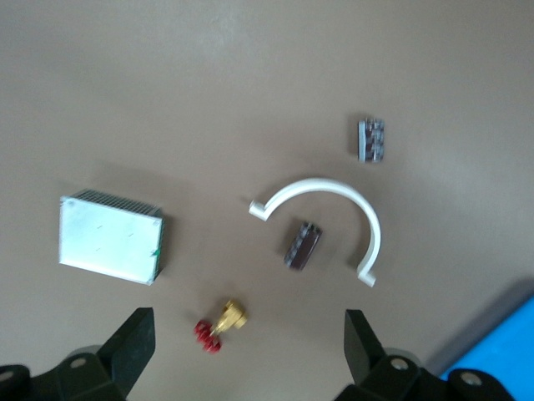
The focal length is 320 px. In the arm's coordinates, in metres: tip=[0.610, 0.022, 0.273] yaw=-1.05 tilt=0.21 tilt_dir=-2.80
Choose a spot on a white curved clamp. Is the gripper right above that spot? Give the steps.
White curved clamp: at (260, 210)
Going straight down, the gripper lands at: (269, 191)
Error right in the image ≈ -0.010 m
Error up in the image ≈ -0.020 m
Image right, in the arm's axes = (cos(yaw), sin(yaw)) = (cos(-1.05), sin(-1.05)) = (0.498, -0.867)
Image up, in the arm's axes = (-sin(yaw), cos(yaw)) = (0.867, 0.498)
Move = error right · image right + error up · image up = -0.010 · (0.498, -0.867) + (-0.020) · (0.867, 0.498) = (-0.022, -0.001) m
Target = tip + move = (0.610, 0.022) + (-0.022, -0.001) = (0.588, 0.021) m
Distance to move = √((-0.022)² + (-0.001)²) = 0.022 m
Lined up (within 0.02 m)? 0.022 ≥ 0.02, so no
